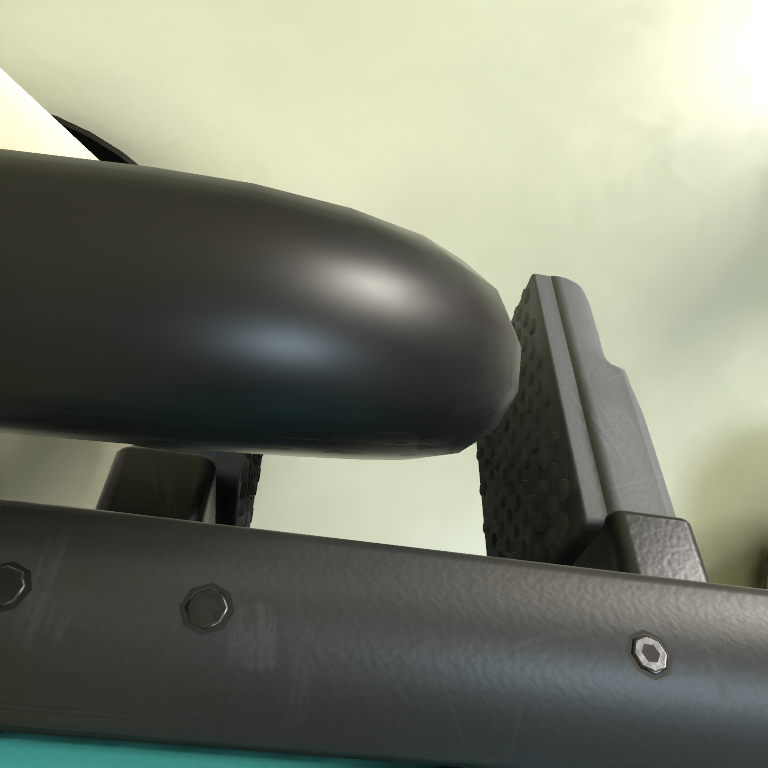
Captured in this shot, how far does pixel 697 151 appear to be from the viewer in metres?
0.291

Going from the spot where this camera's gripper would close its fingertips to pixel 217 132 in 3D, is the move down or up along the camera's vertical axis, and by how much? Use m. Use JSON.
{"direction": "up", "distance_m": 0.085}

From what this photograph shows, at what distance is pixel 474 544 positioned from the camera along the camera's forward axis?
0.265 m

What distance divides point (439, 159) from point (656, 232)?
10.0 centimetres

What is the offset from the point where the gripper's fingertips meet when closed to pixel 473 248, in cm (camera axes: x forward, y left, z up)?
(14.0, -3.5, 4.4)

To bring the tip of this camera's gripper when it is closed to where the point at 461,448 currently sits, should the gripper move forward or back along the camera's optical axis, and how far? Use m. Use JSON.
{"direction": "back", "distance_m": 0.053}

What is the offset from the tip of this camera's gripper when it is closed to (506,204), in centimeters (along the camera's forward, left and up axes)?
(14.3, -4.9, 6.3)

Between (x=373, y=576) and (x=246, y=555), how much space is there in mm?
13

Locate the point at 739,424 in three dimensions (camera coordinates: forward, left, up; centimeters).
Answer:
(28.9, -15.5, -1.8)

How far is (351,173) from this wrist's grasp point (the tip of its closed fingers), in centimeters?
15.1

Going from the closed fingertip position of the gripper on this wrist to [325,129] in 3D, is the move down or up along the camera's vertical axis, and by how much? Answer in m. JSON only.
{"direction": "up", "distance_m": 0.089}

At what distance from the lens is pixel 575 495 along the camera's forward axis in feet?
0.290

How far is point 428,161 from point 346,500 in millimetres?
140

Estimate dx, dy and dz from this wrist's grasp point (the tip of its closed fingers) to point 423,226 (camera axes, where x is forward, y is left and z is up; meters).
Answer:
(0.137, -0.014, 0.052)

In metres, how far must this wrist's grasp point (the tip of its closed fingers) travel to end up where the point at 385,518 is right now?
0.143

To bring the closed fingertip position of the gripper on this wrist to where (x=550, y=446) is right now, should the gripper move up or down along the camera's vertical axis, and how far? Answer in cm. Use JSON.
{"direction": "down", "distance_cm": 2.0}

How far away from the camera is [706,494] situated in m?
0.284

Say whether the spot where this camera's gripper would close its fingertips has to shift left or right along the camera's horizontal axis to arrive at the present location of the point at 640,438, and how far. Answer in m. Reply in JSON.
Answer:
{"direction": "right", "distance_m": 0.035}

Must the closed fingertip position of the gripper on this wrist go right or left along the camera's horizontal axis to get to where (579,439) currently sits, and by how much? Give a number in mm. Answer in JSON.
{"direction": "right", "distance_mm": 26}

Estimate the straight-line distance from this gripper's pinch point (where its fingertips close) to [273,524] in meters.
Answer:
0.143
